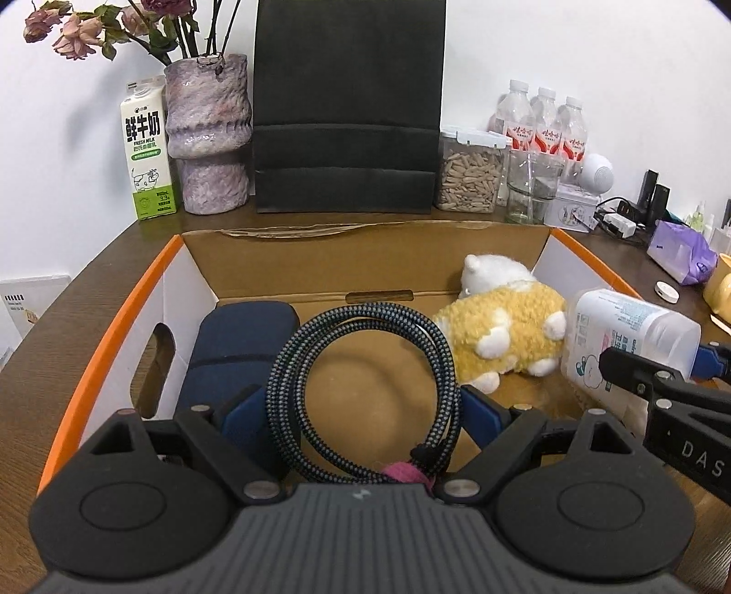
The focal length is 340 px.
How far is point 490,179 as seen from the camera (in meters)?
0.470

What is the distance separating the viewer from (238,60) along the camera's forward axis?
0.365 metres

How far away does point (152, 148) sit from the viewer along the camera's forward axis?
1.370 ft

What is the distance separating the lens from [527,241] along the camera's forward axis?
0.286m

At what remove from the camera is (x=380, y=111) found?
1.327ft

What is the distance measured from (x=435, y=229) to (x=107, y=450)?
10.24 inches

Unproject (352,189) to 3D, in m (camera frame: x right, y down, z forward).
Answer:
(-0.014, -0.164, 0.462)

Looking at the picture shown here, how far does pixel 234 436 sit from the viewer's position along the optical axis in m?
0.112

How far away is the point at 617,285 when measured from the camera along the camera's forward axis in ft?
0.674

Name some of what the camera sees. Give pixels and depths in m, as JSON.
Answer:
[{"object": "cardboard box", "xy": [137, 310], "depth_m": 0.166}]

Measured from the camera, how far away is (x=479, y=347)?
0.610 feet

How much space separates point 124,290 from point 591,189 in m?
0.763

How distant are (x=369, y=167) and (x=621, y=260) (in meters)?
0.405

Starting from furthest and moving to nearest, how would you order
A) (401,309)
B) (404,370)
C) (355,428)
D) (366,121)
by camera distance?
(366,121) → (404,370) → (355,428) → (401,309)

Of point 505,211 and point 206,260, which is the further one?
point 505,211

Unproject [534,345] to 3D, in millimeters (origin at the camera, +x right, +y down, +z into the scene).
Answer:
(108, 25, 194)

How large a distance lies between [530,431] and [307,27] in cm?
48.8

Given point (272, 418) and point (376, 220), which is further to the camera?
point (376, 220)
